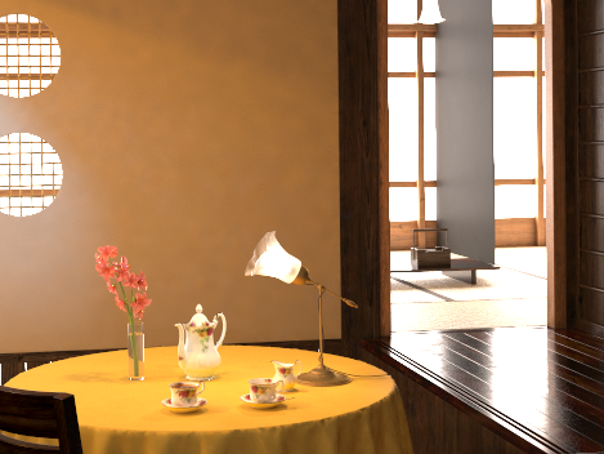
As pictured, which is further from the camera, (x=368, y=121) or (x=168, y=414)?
(x=368, y=121)

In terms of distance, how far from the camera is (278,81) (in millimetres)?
5908

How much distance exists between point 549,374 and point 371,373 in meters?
1.48

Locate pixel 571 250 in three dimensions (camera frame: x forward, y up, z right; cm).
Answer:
(634, -12, 146)

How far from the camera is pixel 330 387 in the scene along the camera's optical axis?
149 inches

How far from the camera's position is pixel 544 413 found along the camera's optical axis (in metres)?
4.49

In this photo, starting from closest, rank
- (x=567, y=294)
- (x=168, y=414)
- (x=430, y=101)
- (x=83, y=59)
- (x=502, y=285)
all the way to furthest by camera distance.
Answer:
(x=168, y=414) → (x=83, y=59) → (x=567, y=294) → (x=502, y=285) → (x=430, y=101)

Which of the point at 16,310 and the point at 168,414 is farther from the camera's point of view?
the point at 16,310

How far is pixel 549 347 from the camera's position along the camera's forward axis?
5.83 metres

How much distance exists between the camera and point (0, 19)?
16.1 meters

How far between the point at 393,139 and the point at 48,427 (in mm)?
12535

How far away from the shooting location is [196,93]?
5.81 metres

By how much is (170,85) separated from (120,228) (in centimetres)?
77

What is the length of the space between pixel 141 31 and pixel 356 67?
3.75ft

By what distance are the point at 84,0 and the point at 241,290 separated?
1.69m

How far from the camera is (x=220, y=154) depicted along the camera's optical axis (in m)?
5.87

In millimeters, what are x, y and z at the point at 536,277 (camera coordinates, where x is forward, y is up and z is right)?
(8542, -366, 1709)

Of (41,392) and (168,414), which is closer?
(41,392)

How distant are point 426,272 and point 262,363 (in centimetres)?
485

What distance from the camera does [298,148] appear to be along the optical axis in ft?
19.6

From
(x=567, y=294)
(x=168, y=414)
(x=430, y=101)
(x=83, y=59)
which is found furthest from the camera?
(x=430, y=101)

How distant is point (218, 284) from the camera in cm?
592

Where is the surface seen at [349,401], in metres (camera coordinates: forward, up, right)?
(3.58, -0.54, 0.14)
